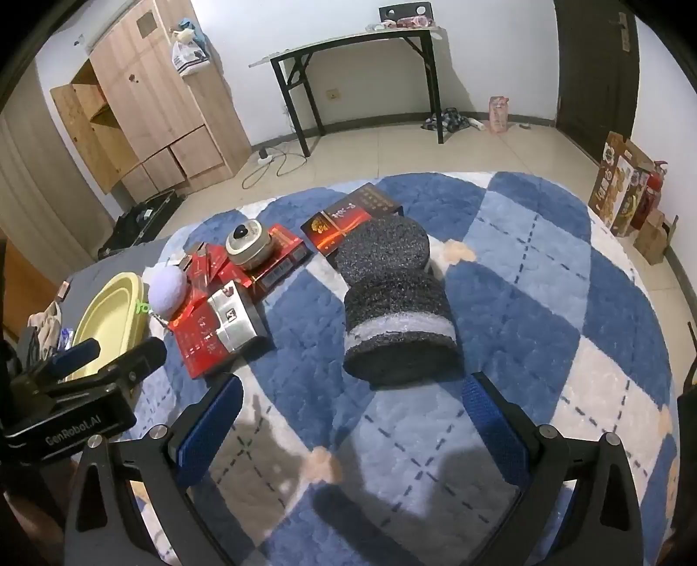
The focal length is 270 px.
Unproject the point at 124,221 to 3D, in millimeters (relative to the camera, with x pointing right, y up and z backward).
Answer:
(-1958, 677, -1700)

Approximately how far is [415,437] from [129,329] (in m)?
0.386

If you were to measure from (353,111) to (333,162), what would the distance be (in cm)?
63.0

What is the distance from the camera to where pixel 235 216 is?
0.409 metres

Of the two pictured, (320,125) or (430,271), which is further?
(320,125)

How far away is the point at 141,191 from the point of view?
1832 mm

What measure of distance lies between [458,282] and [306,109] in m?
2.163

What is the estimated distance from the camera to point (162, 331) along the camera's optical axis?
0.327 meters

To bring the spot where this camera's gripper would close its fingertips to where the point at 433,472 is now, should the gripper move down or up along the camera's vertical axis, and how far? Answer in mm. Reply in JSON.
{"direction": "down", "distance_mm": 94}

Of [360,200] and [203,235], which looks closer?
[360,200]

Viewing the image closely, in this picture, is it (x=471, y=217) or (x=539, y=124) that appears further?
(x=539, y=124)

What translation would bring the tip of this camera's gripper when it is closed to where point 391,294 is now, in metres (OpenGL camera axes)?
(0.027, 0.039, -0.037)

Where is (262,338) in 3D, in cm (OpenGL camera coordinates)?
(-8.8, -4.2, -27.3)

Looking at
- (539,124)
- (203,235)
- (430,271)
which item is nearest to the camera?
(430,271)

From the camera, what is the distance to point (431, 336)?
0.152 meters

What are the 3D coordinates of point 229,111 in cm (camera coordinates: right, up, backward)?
(-95.5, 151.9, -165.4)

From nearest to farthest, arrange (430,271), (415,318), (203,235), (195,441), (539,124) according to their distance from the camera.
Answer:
(195,441) → (415,318) → (430,271) → (203,235) → (539,124)

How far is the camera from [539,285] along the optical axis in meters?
0.212

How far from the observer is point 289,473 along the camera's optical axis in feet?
0.629

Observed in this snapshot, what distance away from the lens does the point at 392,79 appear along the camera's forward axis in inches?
58.35

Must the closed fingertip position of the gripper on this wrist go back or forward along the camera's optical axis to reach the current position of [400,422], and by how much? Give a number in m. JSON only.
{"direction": "forward", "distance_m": 0.065}

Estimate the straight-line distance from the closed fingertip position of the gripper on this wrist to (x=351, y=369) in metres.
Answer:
0.052

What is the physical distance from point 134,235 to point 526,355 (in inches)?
88.10

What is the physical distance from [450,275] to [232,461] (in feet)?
0.913

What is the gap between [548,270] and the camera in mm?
216

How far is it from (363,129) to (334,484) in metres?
2.167

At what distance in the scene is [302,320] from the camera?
271 mm
